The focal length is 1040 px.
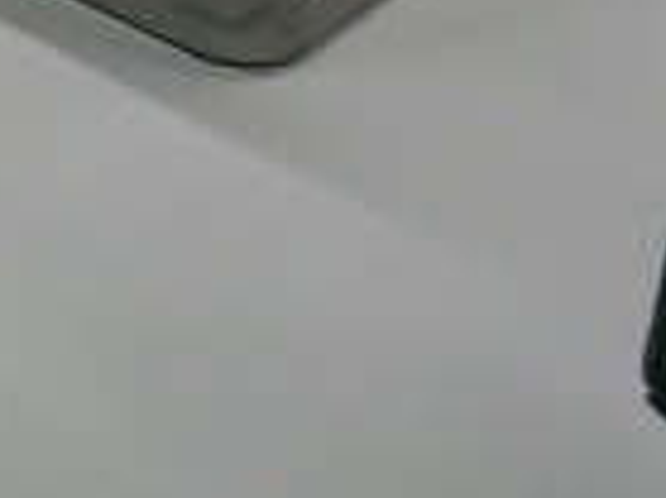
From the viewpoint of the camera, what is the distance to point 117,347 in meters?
0.187

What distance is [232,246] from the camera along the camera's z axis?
0.214 metres

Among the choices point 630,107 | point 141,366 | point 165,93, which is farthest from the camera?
point 630,107

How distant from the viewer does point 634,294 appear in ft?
0.755

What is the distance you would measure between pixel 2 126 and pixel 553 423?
0.413 feet

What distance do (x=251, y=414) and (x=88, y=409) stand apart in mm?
28

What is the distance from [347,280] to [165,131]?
56mm

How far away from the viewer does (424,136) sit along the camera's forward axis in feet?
0.843

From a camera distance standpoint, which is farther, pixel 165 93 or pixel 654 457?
pixel 165 93

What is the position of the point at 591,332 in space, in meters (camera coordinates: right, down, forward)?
(0.047, 0.015, 0.219)

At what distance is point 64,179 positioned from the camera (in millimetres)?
217

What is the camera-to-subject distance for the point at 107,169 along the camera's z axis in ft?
0.730

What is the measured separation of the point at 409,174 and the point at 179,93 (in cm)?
5.7

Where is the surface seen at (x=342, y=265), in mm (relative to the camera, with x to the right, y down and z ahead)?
(1, 3, 216)

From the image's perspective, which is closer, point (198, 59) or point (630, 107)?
point (198, 59)

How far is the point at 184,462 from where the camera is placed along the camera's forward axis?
0.568 feet

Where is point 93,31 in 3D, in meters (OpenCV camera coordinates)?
(-0.061, -0.056, 0.262)

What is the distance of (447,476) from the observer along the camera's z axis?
185 mm

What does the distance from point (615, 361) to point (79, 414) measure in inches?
3.99

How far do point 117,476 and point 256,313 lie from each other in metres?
0.046

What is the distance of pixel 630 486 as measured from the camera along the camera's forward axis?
193 millimetres

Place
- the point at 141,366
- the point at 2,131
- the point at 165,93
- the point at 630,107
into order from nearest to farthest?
the point at 141,366 → the point at 2,131 → the point at 165,93 → the point at 630,107
